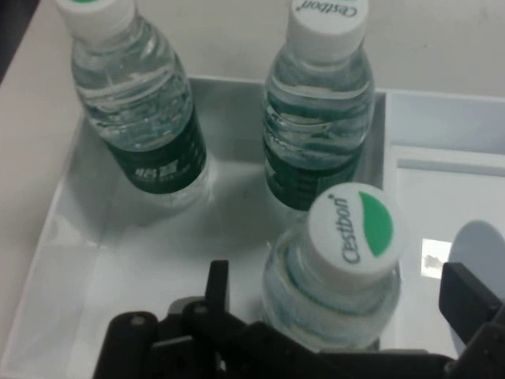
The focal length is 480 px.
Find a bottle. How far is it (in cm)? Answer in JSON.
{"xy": [132, 84], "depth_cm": 23.7}
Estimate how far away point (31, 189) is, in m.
0.381
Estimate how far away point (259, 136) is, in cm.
37.8
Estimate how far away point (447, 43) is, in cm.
42.2
